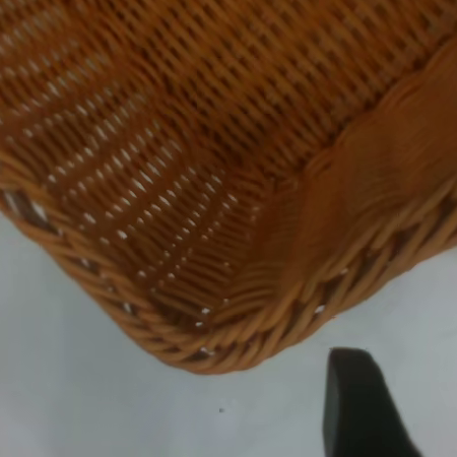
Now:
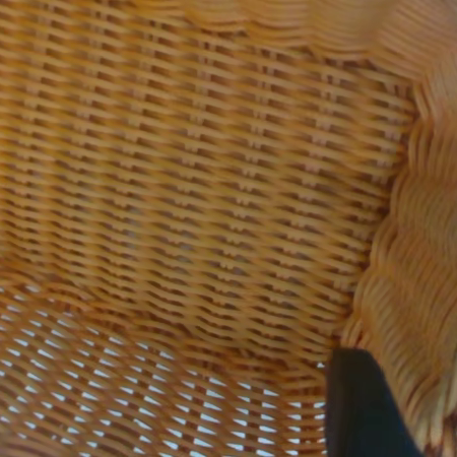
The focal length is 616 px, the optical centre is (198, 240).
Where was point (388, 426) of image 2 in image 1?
on the gripper
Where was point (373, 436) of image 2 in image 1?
on the gripper
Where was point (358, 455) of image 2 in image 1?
on the gripper
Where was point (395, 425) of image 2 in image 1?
on the gripper
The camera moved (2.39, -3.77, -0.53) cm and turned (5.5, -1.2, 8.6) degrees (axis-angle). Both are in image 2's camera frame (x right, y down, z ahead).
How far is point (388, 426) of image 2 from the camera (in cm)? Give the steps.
Same point in image 1: it moves with the camera, so can't triangulate
Depth by eye: about 9.6 cm
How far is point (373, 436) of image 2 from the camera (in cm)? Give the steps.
Same point in image 1: it moves with the camera, so can't triangulate
Depth by eye: about 9.3 cm
